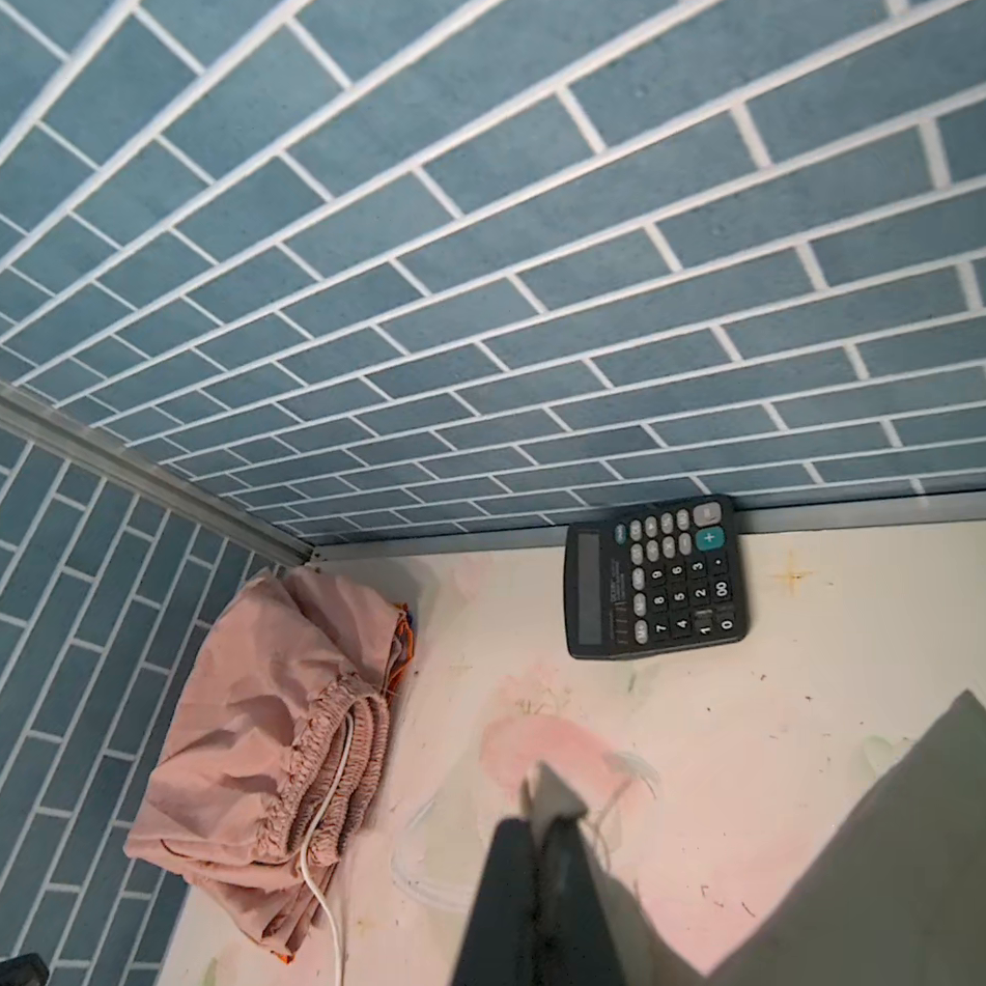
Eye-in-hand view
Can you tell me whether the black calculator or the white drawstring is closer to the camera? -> The black calculator.
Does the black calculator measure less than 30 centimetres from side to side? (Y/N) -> Y.
